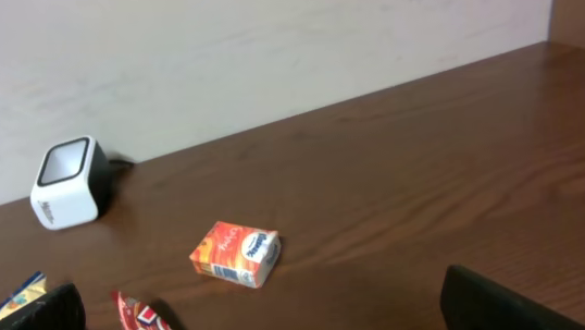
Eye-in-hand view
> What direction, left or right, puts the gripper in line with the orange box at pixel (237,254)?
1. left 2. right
1
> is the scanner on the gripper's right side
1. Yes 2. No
2
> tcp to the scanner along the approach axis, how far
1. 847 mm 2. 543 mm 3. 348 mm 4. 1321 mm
3
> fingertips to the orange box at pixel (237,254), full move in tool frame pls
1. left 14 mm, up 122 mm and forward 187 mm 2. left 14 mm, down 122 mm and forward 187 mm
2
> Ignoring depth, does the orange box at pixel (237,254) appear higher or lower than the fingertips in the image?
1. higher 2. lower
1
